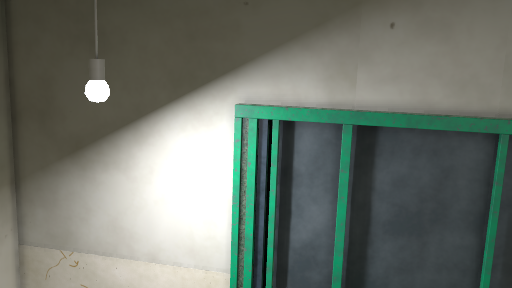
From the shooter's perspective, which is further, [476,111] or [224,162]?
[224,162]

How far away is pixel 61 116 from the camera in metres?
1.64

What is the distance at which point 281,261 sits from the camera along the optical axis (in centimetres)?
152.6

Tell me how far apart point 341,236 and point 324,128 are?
338 millimetres

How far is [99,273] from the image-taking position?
1701 mm

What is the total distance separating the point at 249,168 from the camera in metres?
1.45

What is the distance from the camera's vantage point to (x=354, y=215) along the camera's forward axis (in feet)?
4.74

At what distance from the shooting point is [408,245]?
55.97 inches

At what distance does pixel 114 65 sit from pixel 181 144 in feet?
1.16

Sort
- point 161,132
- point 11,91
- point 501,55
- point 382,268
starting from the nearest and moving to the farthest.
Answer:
1. point 501,55
2. point 382,268
3. point 161,132
4. point 11,91

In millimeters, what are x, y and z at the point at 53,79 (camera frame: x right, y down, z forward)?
(-715, -228, 1618)

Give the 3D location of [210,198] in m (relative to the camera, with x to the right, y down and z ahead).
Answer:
(-0.155, 0.185, 1.556)

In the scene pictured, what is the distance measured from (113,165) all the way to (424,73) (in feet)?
3.52

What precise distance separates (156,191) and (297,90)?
1.985 feet

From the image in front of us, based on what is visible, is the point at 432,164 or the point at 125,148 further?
the point at 125,148

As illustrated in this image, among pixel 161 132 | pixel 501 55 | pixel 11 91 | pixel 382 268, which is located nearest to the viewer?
pixel 501 55

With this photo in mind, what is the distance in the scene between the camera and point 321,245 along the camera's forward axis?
1485 millimetres

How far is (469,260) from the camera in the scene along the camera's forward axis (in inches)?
54.62

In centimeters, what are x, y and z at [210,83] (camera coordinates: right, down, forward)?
(-14.8, -19.7, 149.0)

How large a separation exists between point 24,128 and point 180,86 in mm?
634

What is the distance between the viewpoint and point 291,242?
1507mm

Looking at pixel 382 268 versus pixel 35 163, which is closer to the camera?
pixel 382 268

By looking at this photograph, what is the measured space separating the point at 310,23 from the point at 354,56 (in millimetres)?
167
